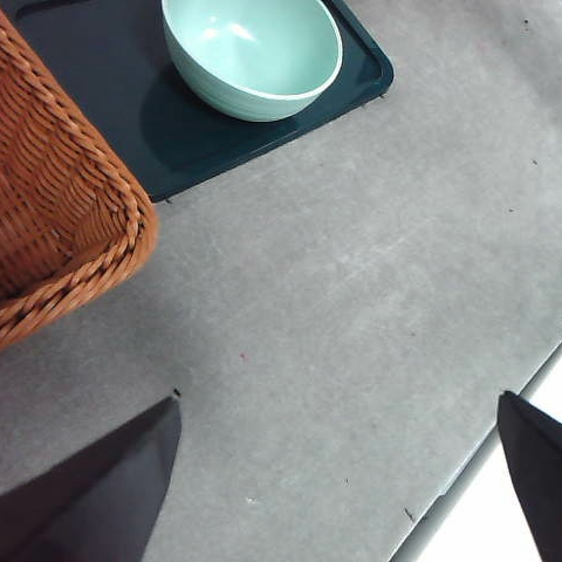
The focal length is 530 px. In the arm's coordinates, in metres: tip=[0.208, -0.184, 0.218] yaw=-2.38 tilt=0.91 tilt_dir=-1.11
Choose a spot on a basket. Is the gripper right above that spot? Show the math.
Basket: at (68, 223)
Going straight down, the gripper lands at: (213, 500)
Error right in the image ≈ -0.098 m
Error up in the image ≈ 0.135 m
Image right, in the arm's axes = (cos(yaw), sin(yaw)) = (cos(-2.38), sin(-2.38)) = (-0.724, -0.690)
Image up, in the arm's axes = (-sin(yaw), cos(yaw)) = (0.690, -0.724)
Move = error right · image right + error up · image up = -0.098 · (-0.724, -0.690) + 0.135 · (0.690, -0.724) = (0.164, -0.030) m
New position = tip + move = (0.208, -0.184) + (0.164, -0.030) = (0.372, -0.214) m
Distance to move = √(0.164² + (-0.030)²) = 0.167 m
Lined up (within 0.02 m)? 0.167 ≥ 0.02, so no
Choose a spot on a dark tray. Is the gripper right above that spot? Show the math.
Dark tray: at (102, 47)
Going straight down, the gripper lands at: (213, 500)
Error right in the image ≈ -0.108 m
Error up in the image ≈ 0.278 m
Image right, in the arm's axes = (cos(yaw), sin(yaw)) = (cos(-2.38), sin(-2.38)) = (-0.724, -0.690)
Image up, in the arm's axes = (-sin(yaw), cos(yaw)) = (0.690, -0.724)
Move = error right · image right + error up · image up = -0.108 · (-0.724, -0.690) + 0.278 · (0.690, -0.724) = (0.270, -0.127) m
New position = tip + move = (0.208, -0.184) + (0.270, -0.127) = (0.478, -0.311) m
Distance to move = √(0.270² + (-0.127)²) = 0.298 m
Lined up (within 0.02 m)? 0.298 ≥ 0.02, so no
